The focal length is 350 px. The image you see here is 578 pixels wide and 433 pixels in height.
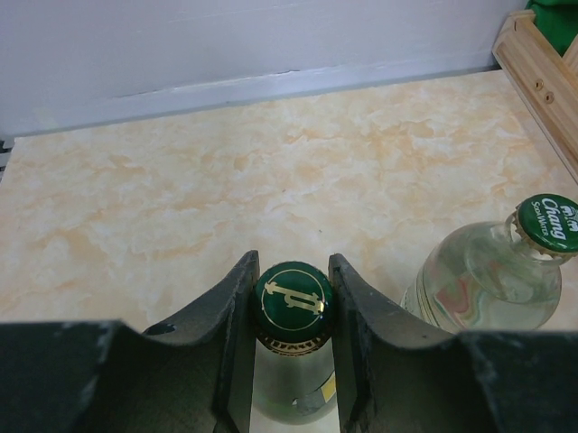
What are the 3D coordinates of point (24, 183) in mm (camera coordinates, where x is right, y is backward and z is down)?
(-290, -377, -36)

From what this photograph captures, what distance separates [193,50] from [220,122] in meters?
0.087

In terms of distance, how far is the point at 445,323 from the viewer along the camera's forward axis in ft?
0.251

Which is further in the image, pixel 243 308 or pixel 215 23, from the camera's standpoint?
pixel 215 23

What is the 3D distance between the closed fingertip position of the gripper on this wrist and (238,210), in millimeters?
205

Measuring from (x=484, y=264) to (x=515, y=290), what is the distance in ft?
0.055

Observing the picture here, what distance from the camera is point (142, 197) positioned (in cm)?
35.9

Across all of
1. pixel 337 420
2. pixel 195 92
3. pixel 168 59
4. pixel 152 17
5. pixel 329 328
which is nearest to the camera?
pixel 329 328

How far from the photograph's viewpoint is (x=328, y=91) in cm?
43.8

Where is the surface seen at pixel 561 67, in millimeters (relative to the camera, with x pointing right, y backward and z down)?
(274, -357, -153)

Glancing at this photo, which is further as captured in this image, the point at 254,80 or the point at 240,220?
the point at 254,80

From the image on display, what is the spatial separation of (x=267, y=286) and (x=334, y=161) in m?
0.283

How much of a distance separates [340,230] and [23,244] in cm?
30.4

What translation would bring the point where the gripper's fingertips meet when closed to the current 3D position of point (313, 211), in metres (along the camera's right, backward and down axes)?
(0.019, -0.192, -0.024)

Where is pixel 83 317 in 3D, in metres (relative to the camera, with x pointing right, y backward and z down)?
(-0.177, -0.295, 0.085)

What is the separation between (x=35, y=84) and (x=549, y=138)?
577 mm

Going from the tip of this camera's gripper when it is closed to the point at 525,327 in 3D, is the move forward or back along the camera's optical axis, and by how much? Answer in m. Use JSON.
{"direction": "forward", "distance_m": 0.021}

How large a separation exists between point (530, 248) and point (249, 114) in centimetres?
34.1

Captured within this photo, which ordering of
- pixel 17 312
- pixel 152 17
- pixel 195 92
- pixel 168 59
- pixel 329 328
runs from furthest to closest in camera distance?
pixel 195 92
pixel 168 59
pixel 152 17
pixel 17 312
pixel 329 328

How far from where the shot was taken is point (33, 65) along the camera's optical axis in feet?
1.266

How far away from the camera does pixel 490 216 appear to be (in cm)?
32.9

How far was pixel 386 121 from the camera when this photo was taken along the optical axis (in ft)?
1.311

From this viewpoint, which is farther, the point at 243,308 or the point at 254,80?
the point at 254,80

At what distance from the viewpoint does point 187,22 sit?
1.233ft

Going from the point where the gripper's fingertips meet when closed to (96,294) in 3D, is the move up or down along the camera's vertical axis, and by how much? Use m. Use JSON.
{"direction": "down", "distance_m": 0.049}

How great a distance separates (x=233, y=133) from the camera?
0.400 m

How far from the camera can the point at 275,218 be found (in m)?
0.339
